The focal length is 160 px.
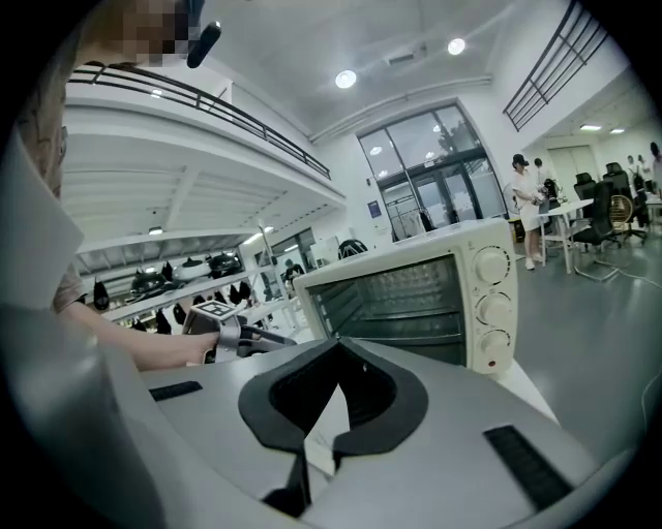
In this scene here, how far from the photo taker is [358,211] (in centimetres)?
416.7

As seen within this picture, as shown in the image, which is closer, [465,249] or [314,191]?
[465,249]

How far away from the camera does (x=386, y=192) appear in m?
3.925

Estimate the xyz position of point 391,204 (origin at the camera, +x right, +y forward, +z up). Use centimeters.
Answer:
(137.7, 391.1, 163.8)

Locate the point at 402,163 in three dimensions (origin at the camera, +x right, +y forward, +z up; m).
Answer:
(1.700, 3.628, 2.749)

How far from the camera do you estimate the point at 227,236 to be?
1.281 metres

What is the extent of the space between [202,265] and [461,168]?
17.536 feet

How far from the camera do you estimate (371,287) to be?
1.759 feet

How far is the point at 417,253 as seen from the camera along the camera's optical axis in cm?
20.8

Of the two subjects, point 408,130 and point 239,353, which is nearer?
point 239,353

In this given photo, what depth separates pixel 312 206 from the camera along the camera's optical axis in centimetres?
413.6

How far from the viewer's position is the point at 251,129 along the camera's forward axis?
5.740 feet

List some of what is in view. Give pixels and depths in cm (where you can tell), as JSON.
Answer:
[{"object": "oven", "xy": [414, 296], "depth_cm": 45.8}, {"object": "person", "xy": [525, 195]}]

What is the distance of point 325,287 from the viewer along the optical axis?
412 mm

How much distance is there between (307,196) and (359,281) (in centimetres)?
308.4

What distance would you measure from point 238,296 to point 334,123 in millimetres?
4771

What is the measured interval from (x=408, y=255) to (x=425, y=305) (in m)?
0.312

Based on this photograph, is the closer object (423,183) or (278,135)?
(278,135)
